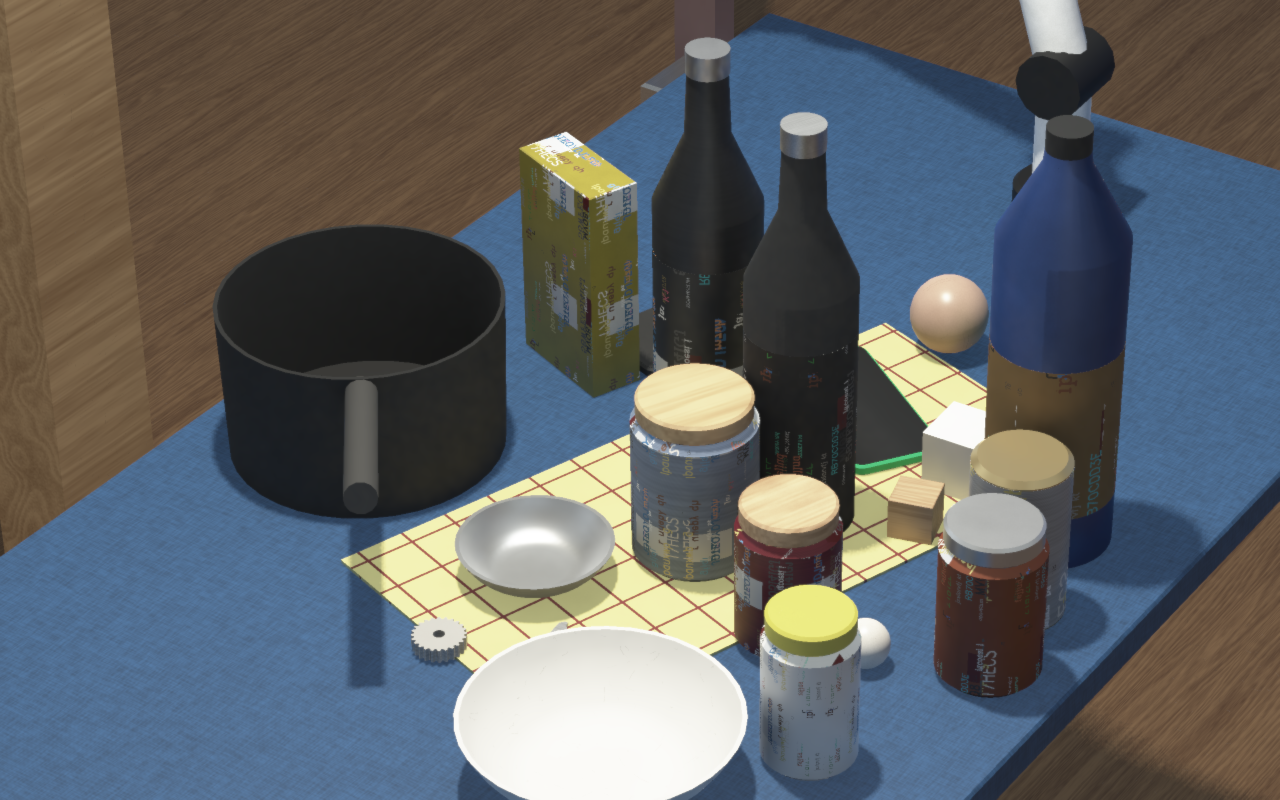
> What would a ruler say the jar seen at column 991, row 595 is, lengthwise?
0.4 ft
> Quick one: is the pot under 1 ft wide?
yep
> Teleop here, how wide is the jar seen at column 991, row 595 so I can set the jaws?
0.2 ft
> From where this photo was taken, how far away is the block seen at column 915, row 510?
8.0 ft
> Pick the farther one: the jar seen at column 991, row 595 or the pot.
the pot
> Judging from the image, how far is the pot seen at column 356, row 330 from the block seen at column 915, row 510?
1.5 ft
